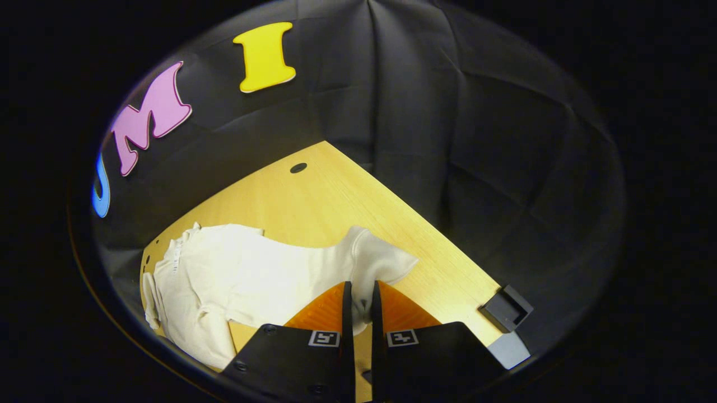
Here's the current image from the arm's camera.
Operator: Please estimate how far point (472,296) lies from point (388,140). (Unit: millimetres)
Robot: 594
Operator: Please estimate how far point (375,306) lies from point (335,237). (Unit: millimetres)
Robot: 212
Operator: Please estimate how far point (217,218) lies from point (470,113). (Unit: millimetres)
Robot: 767
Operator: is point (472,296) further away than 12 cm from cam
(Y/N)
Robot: Y
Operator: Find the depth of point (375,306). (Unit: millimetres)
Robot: 93
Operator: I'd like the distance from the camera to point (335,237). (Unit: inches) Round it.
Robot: 12
